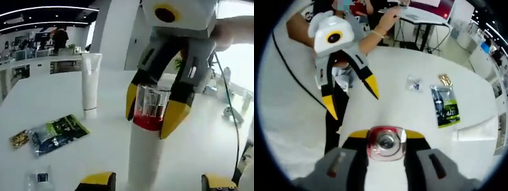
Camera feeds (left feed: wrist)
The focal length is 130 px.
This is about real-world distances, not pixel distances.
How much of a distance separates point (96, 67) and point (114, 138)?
7.46 inches

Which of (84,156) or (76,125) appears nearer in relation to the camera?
(84,156)

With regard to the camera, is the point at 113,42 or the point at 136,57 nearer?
the point at 113,42

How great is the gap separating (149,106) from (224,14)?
2896 mm

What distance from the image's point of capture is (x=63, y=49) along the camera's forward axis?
309.0 centimetres

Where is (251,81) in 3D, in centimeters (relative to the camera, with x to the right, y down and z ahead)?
(196.1, -32.8, 143.6)

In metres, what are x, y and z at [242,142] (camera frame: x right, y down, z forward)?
(0.397, 0.156, 0.313)

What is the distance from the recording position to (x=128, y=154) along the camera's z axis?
0.265 metres

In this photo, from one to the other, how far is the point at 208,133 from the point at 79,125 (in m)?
0.400

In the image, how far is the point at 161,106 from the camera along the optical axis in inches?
5.62

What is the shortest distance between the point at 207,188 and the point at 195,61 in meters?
0.128

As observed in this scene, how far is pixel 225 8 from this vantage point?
5.528 feet

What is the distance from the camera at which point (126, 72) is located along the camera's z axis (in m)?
1.188

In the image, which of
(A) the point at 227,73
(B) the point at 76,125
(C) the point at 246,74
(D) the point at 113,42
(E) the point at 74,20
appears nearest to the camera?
(B) the point at 76,125

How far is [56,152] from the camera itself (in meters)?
0.243

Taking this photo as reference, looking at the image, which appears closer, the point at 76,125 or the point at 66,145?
the point at 66,145

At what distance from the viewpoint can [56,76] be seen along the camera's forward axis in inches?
34.19

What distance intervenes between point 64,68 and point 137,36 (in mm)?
2113

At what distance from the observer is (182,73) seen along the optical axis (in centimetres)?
13.9

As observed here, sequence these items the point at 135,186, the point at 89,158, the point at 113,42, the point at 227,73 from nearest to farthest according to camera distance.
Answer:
the point at 135,186 → the point at 89,158 → the point at 227,73 → the point at 113,42

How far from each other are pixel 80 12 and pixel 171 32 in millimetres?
6283

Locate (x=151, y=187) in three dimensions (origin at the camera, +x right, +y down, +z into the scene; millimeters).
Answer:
(34, 152, 181)

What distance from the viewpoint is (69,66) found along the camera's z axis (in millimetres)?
3150
